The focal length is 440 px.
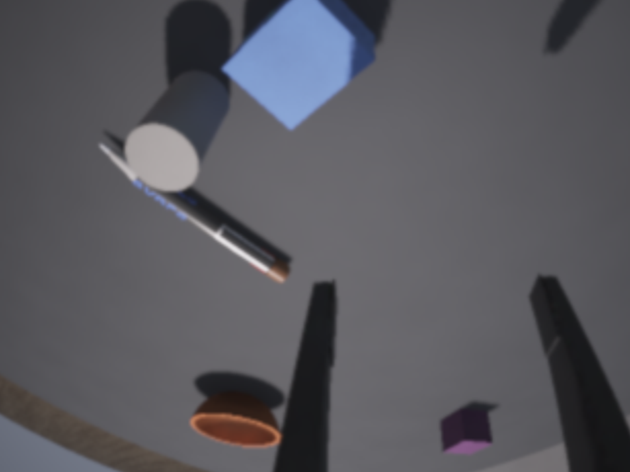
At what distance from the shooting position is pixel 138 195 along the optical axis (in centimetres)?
22.0

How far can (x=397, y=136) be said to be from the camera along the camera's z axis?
182 mm

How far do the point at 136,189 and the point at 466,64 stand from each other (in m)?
0.171

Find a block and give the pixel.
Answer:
[302, 52]

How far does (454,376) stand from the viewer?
32.8 centimetres

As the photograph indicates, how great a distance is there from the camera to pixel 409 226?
218 millimetres

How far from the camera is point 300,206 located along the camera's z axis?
21.4 cm

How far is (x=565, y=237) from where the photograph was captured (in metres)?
0.214

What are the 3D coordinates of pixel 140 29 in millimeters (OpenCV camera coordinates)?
(-74, -82, 156)

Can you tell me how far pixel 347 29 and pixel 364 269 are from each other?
14.4cm

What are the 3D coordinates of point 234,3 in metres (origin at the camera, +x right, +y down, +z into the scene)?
(-0.032, -0.086, 0.147)

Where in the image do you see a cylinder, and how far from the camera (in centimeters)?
(177, 132), 13.8 centimeters

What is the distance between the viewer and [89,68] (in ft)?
0.556

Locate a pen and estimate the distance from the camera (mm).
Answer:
(208,222), 215 mm

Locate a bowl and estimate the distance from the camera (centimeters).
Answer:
(237, 427), 39.5 centimeters

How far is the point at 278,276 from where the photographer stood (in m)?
0.236
